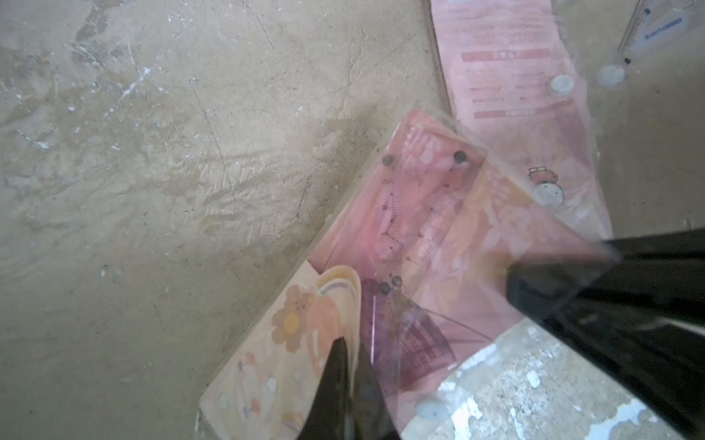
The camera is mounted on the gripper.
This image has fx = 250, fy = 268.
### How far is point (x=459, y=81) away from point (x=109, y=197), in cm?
20.5 centimeters

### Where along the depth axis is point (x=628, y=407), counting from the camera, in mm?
131 millimeters

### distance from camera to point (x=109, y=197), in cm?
12.8 centimeters

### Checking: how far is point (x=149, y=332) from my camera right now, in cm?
11.9 centimeters

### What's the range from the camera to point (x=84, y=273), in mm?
121 millimeters

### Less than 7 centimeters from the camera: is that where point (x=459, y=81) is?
No

